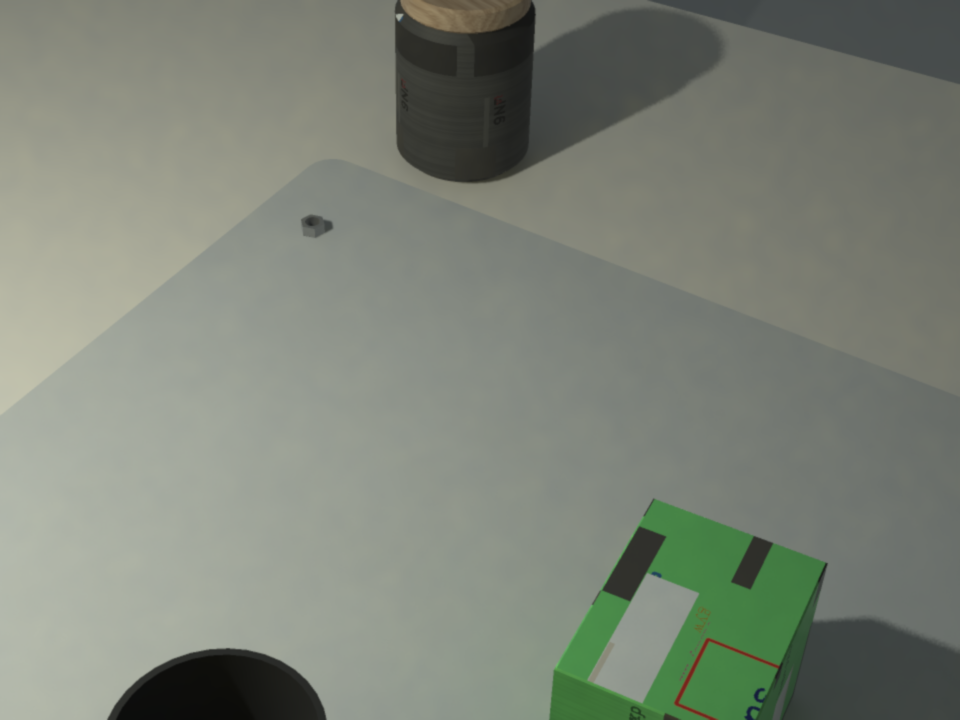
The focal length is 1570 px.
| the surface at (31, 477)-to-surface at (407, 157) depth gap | 20 cm |
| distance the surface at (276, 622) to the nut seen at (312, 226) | 29 cm |
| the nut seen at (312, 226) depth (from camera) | 92 cm |
